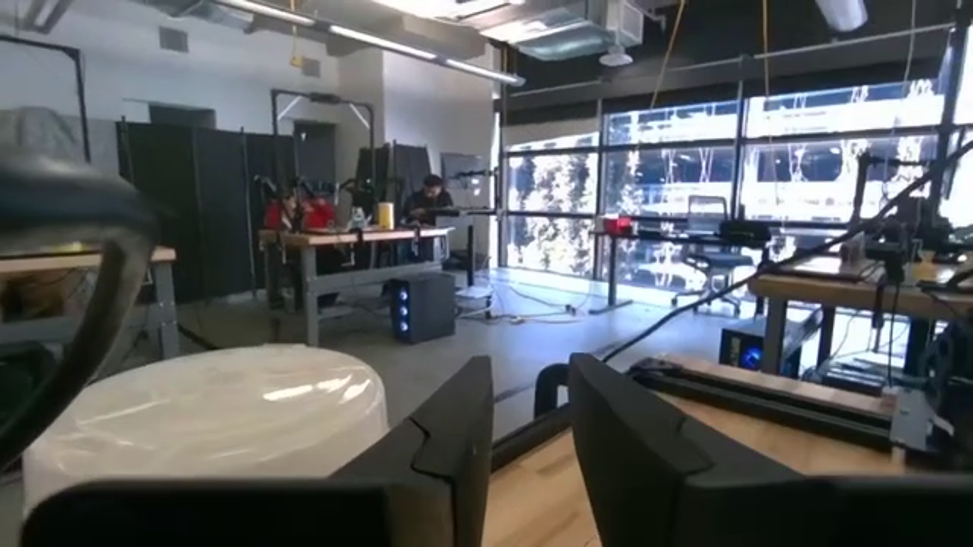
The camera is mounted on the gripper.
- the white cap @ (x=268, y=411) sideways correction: Left: 76 mm
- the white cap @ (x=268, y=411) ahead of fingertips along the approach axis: 27 mm
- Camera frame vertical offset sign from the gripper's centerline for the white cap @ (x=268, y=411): Down
